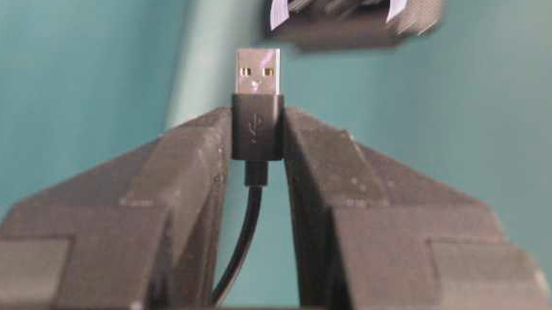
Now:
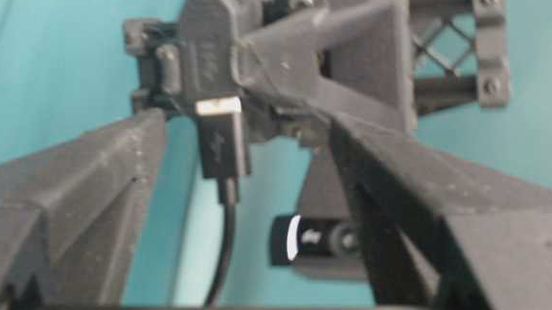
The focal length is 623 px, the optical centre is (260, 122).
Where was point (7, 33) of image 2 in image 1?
out of view
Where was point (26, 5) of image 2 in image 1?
out of view
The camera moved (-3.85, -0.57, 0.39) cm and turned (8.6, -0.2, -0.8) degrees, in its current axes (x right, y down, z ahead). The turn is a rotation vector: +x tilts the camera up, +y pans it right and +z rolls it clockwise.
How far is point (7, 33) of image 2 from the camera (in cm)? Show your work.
Same point in image 1: out of view, so can't triangulate
Depth ≈ 36.9 cm
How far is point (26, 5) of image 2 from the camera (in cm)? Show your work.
Same point in image 1: out of view, so can't triangulate
Depth ≈ 38.6 cm
